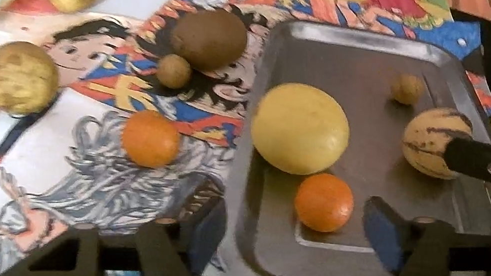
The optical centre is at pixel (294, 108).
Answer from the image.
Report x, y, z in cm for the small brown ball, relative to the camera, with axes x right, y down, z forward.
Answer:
[-9.0, -3.2, 26.8]
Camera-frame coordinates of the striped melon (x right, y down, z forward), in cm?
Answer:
[9.3, 1.9, 23.2]
